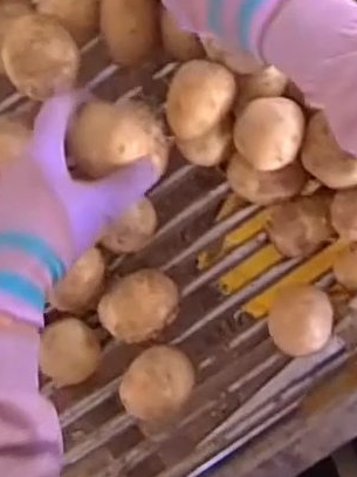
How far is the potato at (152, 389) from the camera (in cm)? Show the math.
Edge pixels: (156, 345), (156, 424)
True size ≈ 6.4 cm
Apparent size = 424 - 345 = 79 px
Focal length ≈ 720 px
Depth = focal length * true size / apparent size = 720 * 6.4 / 79 = 58.3 cm
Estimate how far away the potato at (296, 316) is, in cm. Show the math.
Edge pixels: (300, 284), (300, 357)
True size ≈ 5.8 cm
Apparent size = 357 - 284 = 73 px
Depth = focal length * true size / apparent size = 720 * 5.8 / 73 = 57.2 cm
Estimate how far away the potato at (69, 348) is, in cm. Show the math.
Edge pixels: (69, 317), (69, 386)
True size ≈ 5.7 cm
Apparent size = 386 - 317 = 69 px
Depth = focal length * true size / apparent size = 720 * 5.7 / 69 = 59.5 cm
